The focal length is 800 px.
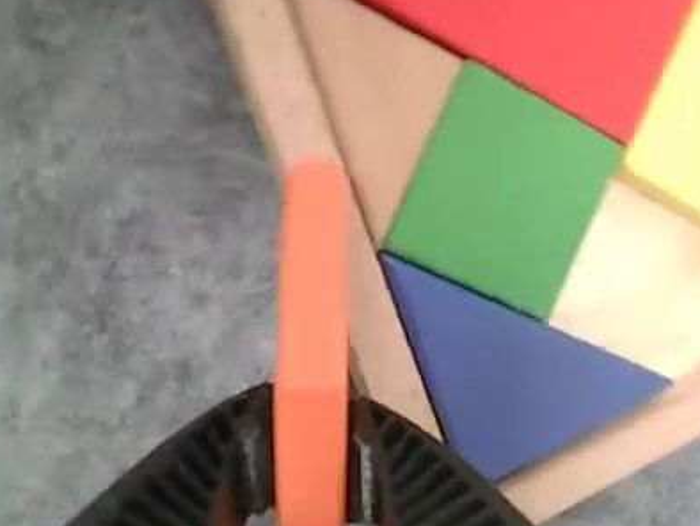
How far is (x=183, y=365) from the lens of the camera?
0.140 metres

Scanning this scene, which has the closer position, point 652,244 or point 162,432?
point 162,432

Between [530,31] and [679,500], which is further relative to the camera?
[679,500]

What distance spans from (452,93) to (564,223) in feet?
0.111

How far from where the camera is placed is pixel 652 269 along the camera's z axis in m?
0.170

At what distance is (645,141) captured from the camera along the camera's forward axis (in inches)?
6.24

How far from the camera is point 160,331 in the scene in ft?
0.453

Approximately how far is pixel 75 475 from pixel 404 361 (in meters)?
0.061

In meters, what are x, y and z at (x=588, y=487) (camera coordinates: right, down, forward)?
(0.050, 0.047, 0.168)

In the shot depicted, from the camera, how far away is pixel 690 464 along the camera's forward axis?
0.601ft

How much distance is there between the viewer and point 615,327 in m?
0.166

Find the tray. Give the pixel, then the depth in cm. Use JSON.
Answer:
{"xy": [247, 32], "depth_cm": 13.0}

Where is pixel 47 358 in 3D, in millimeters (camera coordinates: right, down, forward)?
(-50, 16, 132)

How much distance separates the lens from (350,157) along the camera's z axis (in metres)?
0.140

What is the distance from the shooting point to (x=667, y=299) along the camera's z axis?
0.171m

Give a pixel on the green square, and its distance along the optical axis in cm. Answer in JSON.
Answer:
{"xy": [503, 183], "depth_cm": 14.9}

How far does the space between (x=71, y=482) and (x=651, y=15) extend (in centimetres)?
13.5

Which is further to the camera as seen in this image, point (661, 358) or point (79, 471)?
point (661, 358)

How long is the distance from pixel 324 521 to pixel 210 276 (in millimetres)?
49
